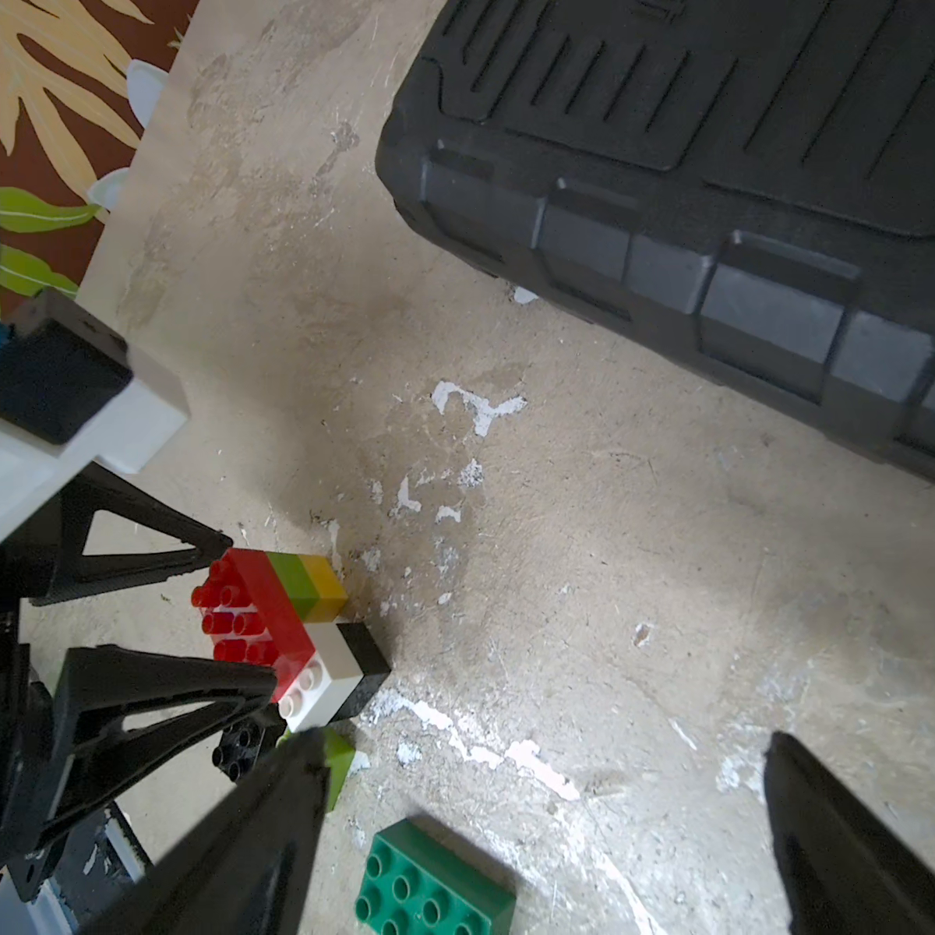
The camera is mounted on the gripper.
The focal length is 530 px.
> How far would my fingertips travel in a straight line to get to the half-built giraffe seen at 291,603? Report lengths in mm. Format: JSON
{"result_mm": 199}
